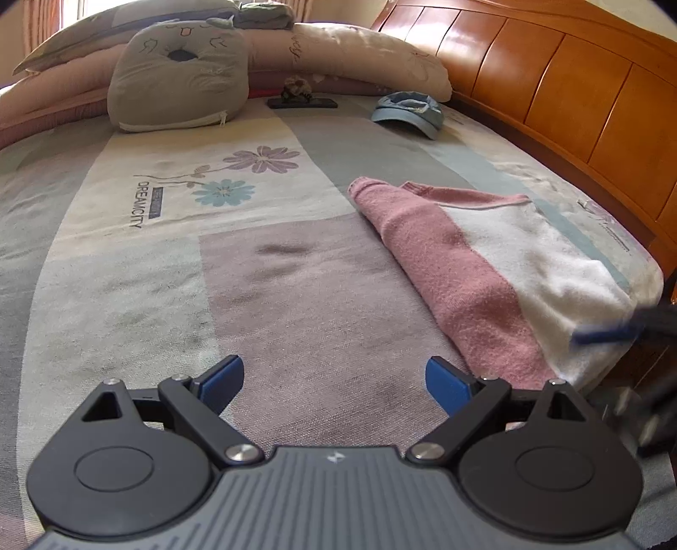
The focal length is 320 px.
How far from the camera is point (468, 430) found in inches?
2.77

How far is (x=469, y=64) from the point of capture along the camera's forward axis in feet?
2.913

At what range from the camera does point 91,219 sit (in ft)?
0.884

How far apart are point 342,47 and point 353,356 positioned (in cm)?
86.8

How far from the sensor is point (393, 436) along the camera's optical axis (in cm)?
17.6

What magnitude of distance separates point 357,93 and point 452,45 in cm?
57.5

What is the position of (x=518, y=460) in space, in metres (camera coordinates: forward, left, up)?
(0.052, -0.039, -0.038)

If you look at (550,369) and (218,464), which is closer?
(218,464)

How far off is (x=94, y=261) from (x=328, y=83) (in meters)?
0.802

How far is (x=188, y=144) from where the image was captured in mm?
433

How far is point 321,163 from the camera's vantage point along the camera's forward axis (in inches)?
16.79

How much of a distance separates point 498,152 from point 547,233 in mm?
465

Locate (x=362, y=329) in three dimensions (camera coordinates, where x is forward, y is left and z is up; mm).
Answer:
(229, -20, -32)

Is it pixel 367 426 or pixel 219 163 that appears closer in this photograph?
pixel 367 426

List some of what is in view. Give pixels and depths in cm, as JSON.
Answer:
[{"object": "blue cap", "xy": [408, 110], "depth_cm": 62.0}, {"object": "wooden headboard", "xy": [571, 97], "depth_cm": 59.4}, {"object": "grey cat-face cushion", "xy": [177, 80], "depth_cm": 45.5}]

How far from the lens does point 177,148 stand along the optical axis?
420 millimetres

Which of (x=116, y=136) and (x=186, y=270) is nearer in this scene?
(x=186, y=270)

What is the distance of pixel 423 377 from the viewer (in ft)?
0.678
